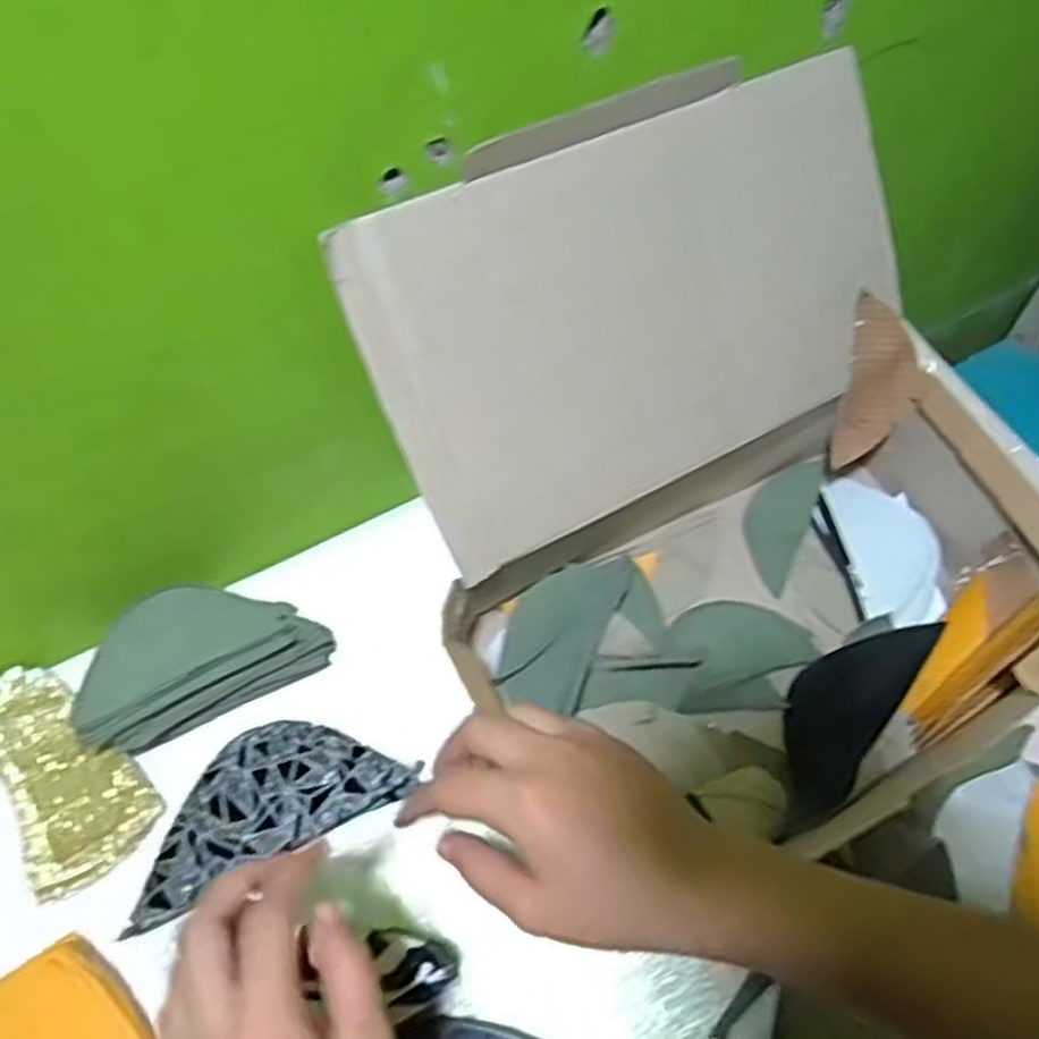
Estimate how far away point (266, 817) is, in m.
0.479
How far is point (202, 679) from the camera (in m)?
0.494
